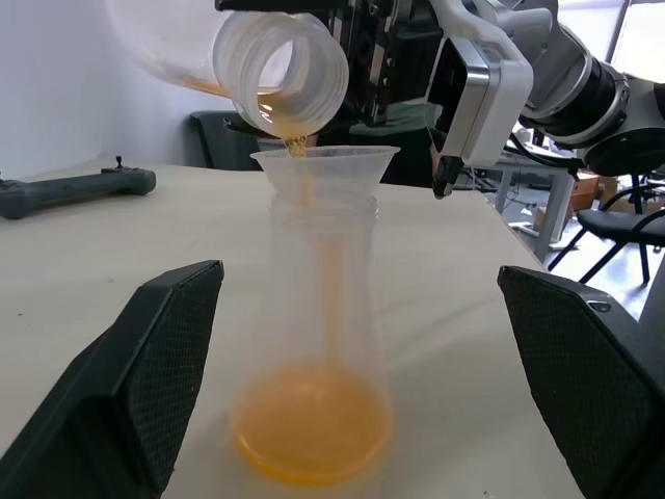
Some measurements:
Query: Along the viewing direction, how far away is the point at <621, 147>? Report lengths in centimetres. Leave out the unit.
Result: 30.2
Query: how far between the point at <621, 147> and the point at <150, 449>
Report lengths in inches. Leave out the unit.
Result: 14.1
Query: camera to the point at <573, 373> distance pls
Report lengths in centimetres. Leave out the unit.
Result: 7.1
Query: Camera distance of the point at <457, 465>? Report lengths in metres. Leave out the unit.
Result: 0.195
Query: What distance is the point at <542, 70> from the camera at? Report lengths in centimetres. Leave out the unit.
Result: 26.4
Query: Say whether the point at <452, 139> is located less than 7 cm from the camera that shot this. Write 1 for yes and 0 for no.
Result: 0
